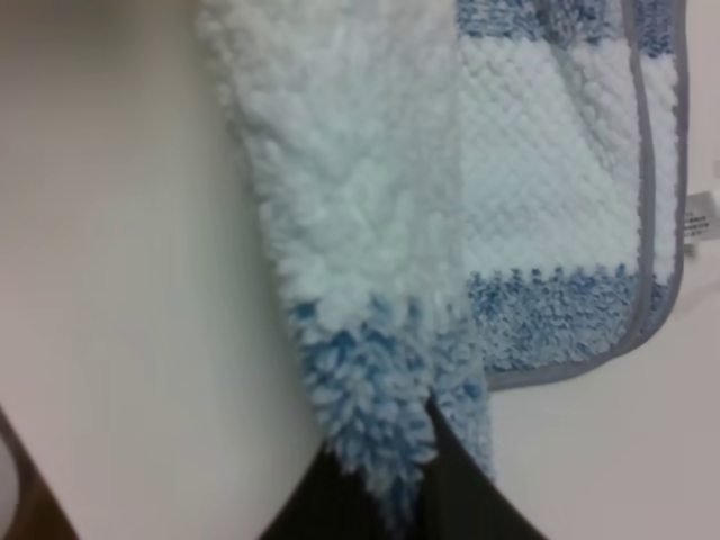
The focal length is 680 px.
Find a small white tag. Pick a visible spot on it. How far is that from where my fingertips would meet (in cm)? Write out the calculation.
Where the fingertips would meet: pixel (377, 441), depth ≈ 12.0 cm
Small white tag: pixel (701, 213), depth ≈ 27.8 cm
Forward = object depth - fingertip depth = 27.8 - 12.0 = 15.8 cm
Right of the fingertips ≈ 13.3 cm
Down from the fingertips ≈ -5.3 cm
Total distance = √(forward² + right² + down²) = √(15.8² + 13.3² + (-5.3)²) = 21.3 cm
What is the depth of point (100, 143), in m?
0.238
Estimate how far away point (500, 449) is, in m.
0.298
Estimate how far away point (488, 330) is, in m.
0.271
